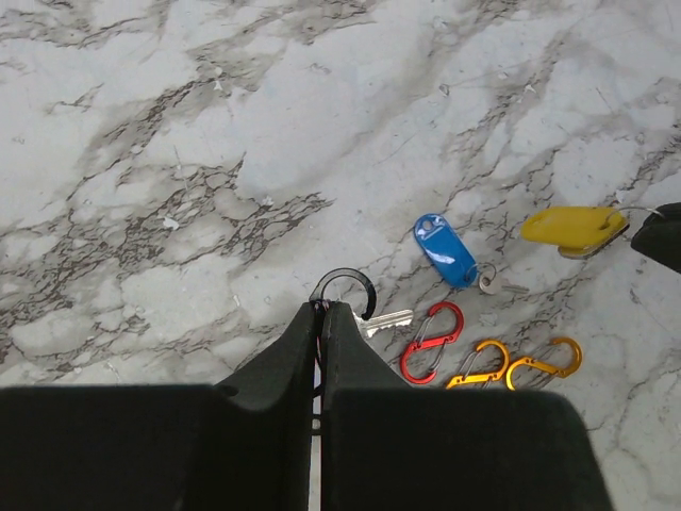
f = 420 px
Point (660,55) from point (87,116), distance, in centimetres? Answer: Estimated: 37.0 centimetres.
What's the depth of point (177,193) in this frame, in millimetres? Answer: Around 235 millimetres.
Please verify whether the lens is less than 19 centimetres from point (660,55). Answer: No
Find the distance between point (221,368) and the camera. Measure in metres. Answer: That's 0.228 metres.
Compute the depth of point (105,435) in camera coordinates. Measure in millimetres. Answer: 31 millimetres, roughly.
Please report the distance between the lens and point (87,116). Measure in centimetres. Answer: It's about 23.4 centimetres away.
